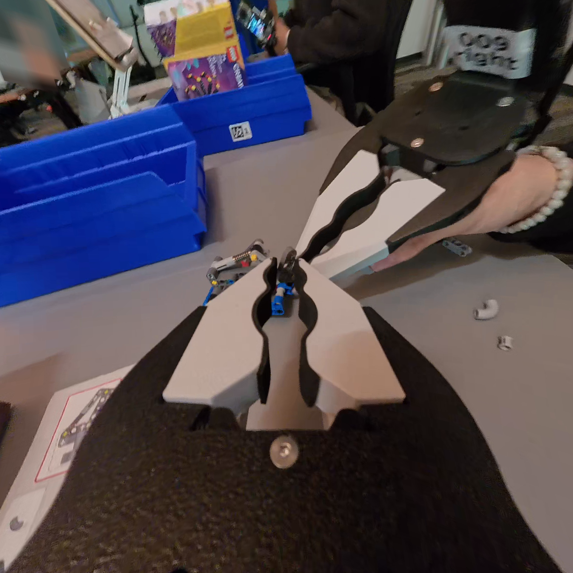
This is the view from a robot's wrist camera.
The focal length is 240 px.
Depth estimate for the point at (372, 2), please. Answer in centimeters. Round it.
62
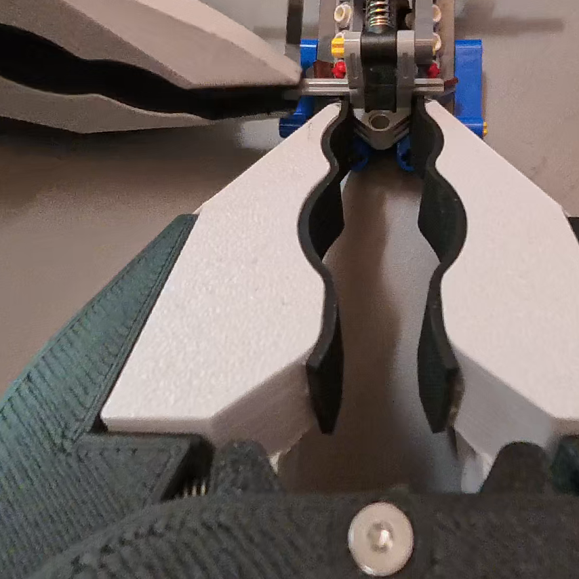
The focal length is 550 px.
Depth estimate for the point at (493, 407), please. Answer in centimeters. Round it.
7
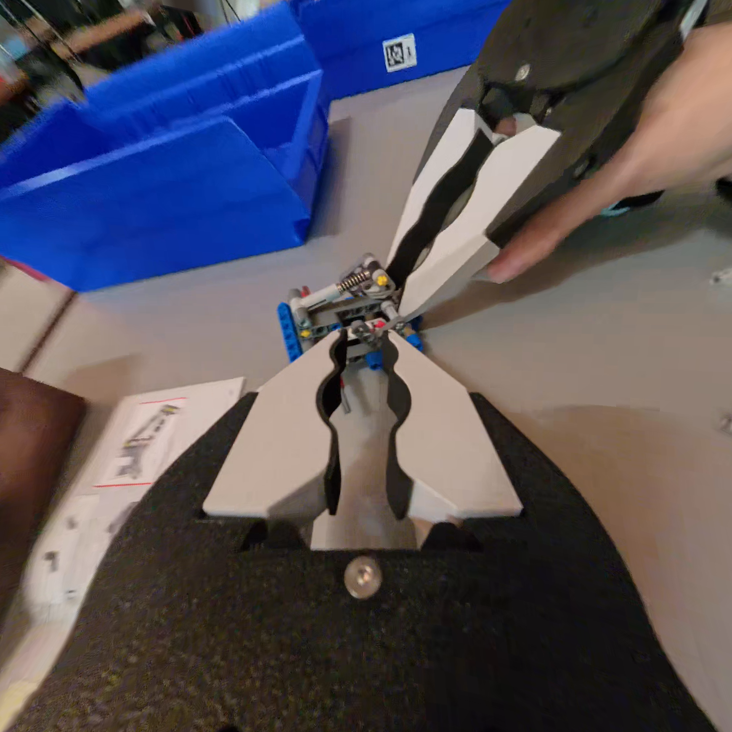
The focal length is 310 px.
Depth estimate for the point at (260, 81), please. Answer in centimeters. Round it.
32
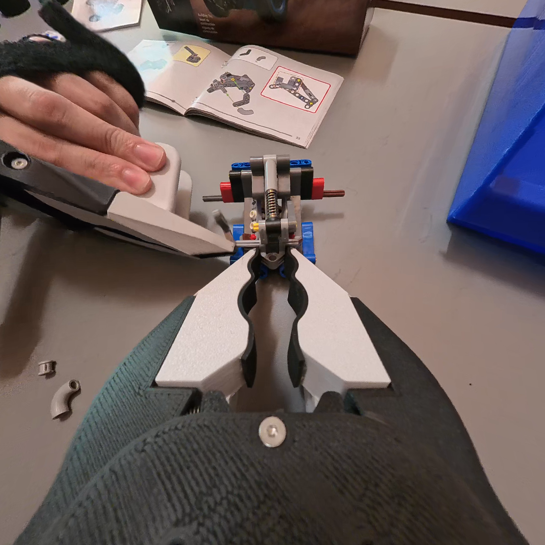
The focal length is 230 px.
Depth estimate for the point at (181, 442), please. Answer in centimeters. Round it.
5
